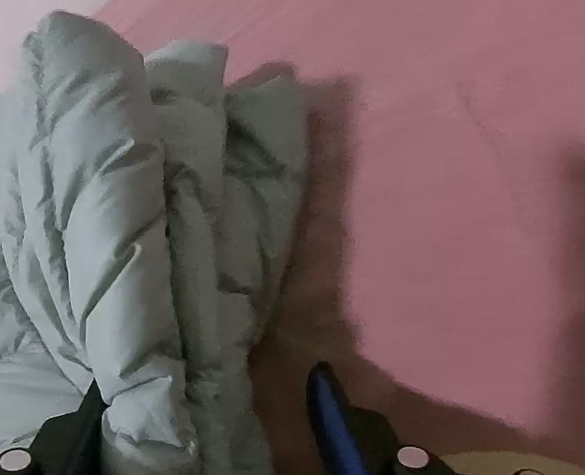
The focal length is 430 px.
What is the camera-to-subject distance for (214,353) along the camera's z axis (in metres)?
0.10

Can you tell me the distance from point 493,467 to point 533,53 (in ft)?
0.45

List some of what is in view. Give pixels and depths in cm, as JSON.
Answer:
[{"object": "bedspread", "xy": [489, 119], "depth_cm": 12.8}]

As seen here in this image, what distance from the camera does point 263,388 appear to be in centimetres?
12.3

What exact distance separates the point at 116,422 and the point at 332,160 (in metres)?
0.11

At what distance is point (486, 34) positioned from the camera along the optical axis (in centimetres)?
14.5

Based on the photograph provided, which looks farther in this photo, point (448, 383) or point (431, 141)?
point (431, 141)

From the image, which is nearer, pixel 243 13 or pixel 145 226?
pixel 145 226

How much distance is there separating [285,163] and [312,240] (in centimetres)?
2.9

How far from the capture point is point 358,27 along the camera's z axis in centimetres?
18.6

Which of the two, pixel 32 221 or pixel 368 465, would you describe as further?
pixel 32 221

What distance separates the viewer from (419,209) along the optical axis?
0.416 feet

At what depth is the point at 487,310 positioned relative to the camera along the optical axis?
102mm

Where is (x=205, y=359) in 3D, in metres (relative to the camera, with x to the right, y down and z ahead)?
(-0.021, 0.030, 0.100)

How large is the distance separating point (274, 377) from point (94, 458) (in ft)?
0.20

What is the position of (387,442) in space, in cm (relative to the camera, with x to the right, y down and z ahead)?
(2.2, 4.3, 8.3)

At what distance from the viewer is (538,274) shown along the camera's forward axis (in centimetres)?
9.9

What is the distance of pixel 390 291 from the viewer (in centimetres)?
11.9
